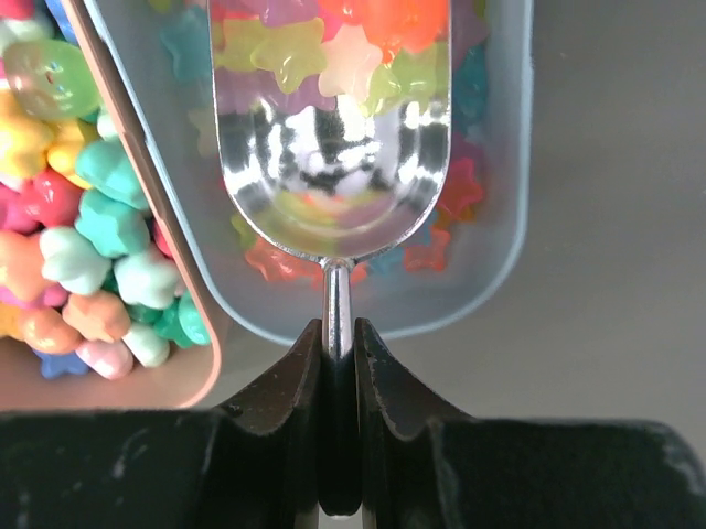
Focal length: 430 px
(1) How much distance separates the camera from the spot at pixel 542,403?
Solution: 251 mm
(2) The spot at pixel 556,81 is how far from the camera?
Solution: 152 mm
(3) How far is the spot at pixel 556,81 from the spot at pixel 542,403?
Solution: 180 mm
(4) The spot at pixel 630,97 or the spot at pixel 324,42, farther from camera?
Solution: The spot at pixel 630,97
(5) From where this photo was taken, how far away is the spot at pixel 629,155?
Solution: 170 mm
(6) From this vantage point, how far off is the spot at pixel 330,43?
Solution: 105 mm
